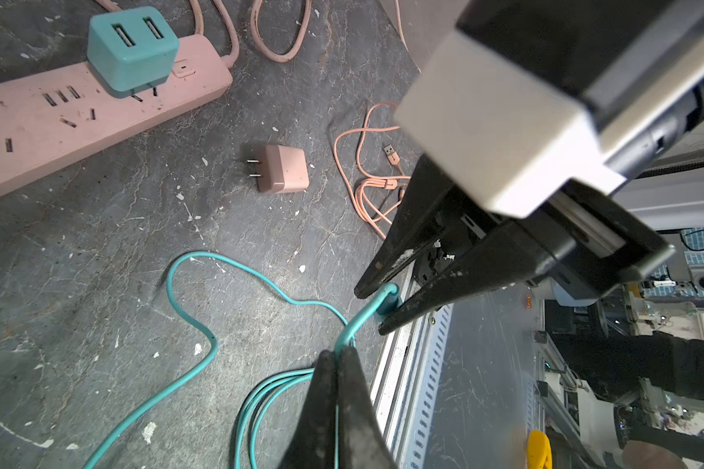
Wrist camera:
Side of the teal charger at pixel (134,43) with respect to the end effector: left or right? Left.
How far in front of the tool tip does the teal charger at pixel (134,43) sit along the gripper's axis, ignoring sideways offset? 4.7 in.
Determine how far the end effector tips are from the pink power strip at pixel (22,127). 8.1 in.
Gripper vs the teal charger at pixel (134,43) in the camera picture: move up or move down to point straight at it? Up.
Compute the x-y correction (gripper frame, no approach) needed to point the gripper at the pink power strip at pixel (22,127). 6.9 in left / 2.3 in up.
